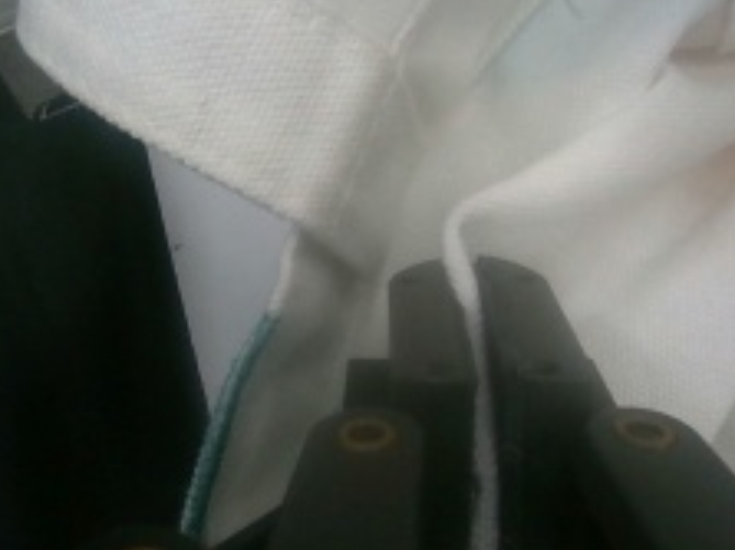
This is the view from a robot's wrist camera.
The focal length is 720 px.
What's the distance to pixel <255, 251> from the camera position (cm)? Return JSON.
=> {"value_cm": 16.5}
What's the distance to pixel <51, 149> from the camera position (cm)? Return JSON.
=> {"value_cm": 29.1}
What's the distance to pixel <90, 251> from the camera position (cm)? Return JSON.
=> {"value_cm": 26.2}
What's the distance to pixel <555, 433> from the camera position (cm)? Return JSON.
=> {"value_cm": 7.5}
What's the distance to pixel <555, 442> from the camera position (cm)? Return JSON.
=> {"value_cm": 7.5}
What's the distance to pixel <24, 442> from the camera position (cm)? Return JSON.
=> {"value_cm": 23.0}
